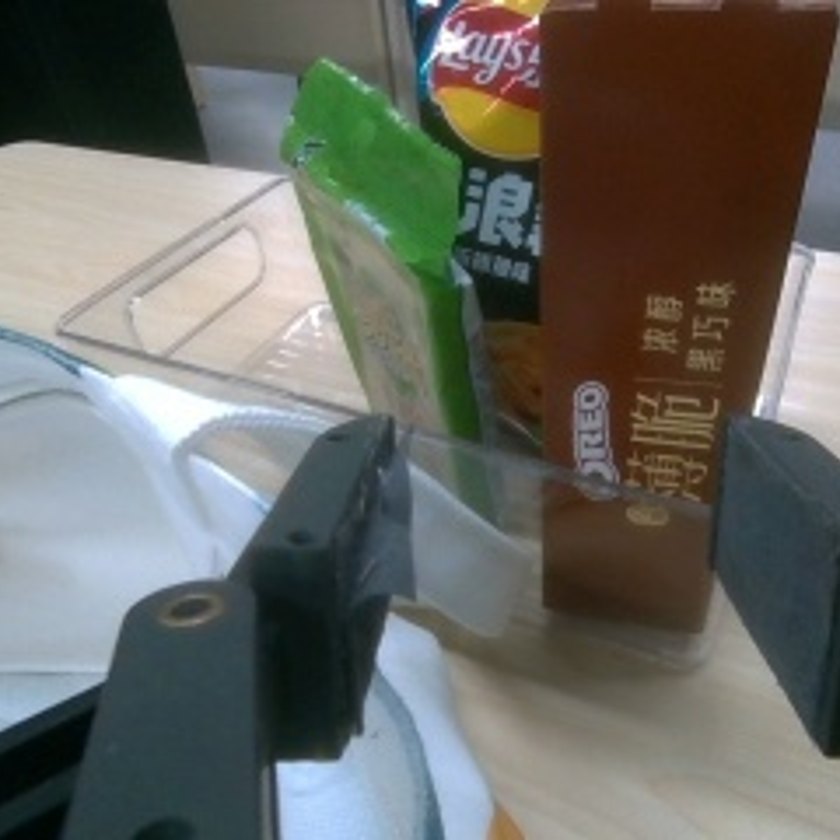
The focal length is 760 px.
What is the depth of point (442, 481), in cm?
23.9
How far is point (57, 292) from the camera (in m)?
0.46
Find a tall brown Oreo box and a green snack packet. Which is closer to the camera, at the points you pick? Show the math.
Tall brown Oreo box: pixel (684, 82), depth ≈ 14.2 cm
Green snack packet: pixel (372, 173), depth ≈ 20.6 cm
Depths: 14.2 < 20.6
Answer: tall brown Oreo box
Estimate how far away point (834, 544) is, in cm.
7.2
